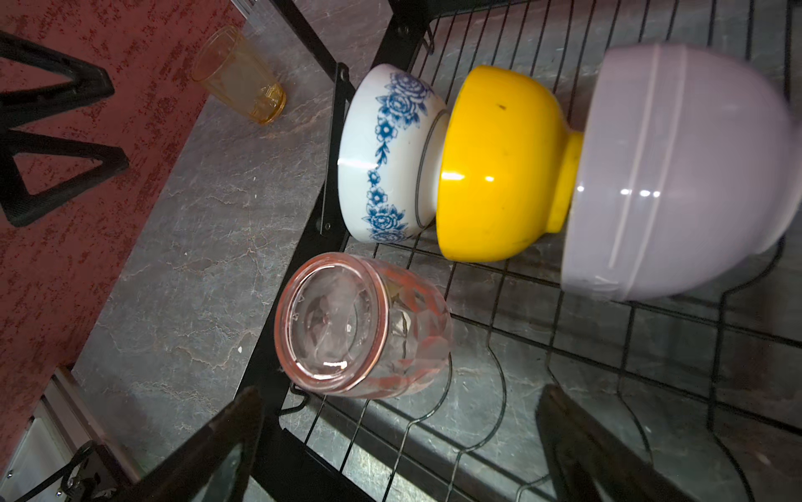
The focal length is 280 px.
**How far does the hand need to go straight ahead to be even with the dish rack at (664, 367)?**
~5.3cm.

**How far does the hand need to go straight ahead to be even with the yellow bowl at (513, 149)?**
~6.9cm.

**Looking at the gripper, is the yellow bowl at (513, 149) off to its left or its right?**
Right.

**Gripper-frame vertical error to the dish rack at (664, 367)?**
Down by 4.6cm.

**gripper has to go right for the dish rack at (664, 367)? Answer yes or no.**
Yes.

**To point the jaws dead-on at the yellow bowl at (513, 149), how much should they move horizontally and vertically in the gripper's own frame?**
Right by 5.5cm, up by 6.6cm.

